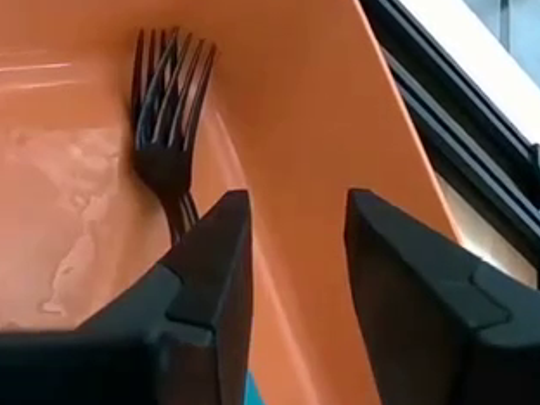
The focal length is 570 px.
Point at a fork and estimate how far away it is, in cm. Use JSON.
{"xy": [168, 94], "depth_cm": 21.7}
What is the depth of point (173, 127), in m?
0.21
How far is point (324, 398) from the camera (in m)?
0.22
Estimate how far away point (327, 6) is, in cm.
20.0
